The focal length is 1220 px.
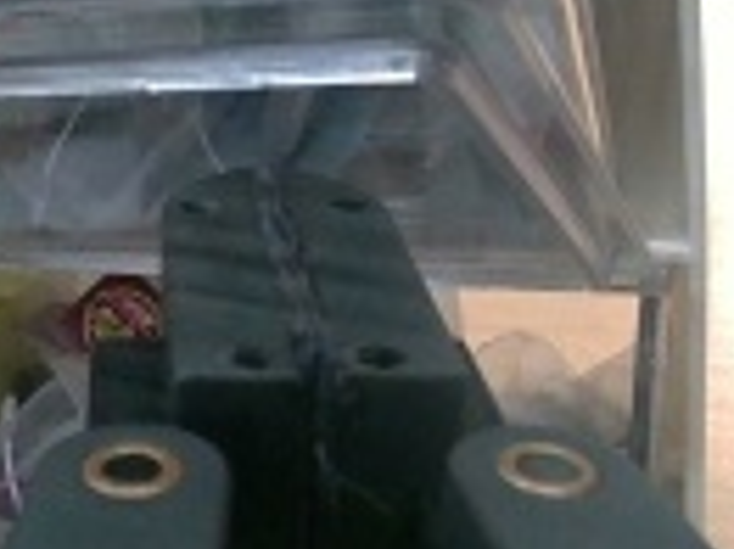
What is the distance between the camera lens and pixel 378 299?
3.64 inches

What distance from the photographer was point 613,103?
13.6 cm

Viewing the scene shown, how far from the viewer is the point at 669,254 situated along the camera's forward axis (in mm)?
143

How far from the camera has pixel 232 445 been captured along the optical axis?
3.24 inches

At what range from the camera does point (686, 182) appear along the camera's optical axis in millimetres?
142

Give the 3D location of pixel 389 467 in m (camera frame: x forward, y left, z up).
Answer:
(0.083, -0.001, -0.013)

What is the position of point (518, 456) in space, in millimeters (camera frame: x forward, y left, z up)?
(78, -9, -11)

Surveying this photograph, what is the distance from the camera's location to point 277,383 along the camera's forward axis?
82 millimetres

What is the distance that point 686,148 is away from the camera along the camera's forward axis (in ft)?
0.46

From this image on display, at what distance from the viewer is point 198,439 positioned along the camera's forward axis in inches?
2.98

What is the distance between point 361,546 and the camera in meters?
0.08

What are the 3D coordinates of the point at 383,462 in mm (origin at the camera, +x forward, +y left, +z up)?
(83, -1, -12)

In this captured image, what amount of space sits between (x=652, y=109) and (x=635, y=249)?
1.6 cm
